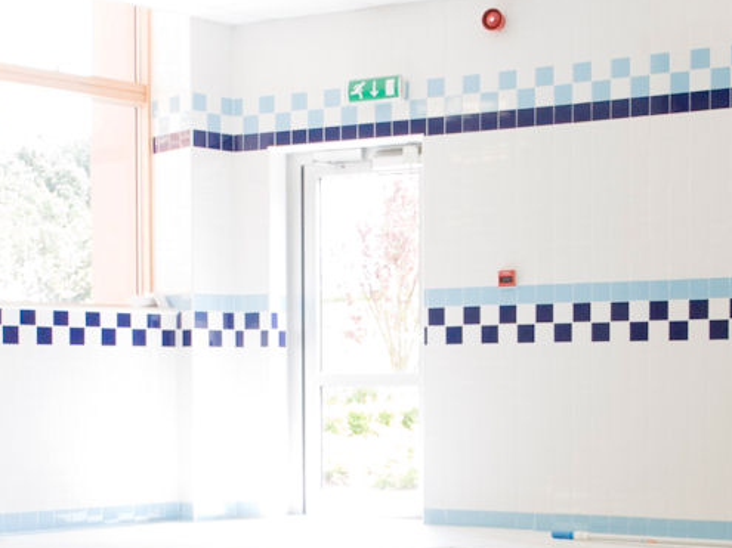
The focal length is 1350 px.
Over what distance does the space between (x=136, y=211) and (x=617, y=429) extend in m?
3.00

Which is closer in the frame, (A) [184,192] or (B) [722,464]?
(B) [722,464]

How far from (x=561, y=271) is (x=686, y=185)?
782mm

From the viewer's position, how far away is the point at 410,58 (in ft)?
24.0

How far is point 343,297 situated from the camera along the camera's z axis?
779 centimetres

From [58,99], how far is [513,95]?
8.10 ft

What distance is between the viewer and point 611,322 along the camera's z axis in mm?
6741

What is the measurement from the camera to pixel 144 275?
306 inches

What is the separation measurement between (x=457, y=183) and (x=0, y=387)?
260 centimetres

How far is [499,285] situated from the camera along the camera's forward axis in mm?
7093

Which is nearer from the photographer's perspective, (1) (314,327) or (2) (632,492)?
(2) (632,492)

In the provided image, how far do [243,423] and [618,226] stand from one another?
2440 mm

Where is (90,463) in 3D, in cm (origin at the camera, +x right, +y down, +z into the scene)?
(-147, 101, 720)

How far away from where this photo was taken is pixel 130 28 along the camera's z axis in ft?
25.4

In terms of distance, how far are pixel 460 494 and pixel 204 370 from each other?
5.19 ft

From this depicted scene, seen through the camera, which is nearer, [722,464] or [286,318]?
[722,464]

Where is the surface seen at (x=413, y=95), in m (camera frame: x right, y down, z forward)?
(0.25, -0.97, 7.32)

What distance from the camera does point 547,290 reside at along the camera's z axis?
22.8 ft

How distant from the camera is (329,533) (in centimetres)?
673

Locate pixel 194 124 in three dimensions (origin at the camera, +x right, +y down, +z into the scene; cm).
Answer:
(-97, -85, 759)

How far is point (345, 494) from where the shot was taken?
25.6 ft
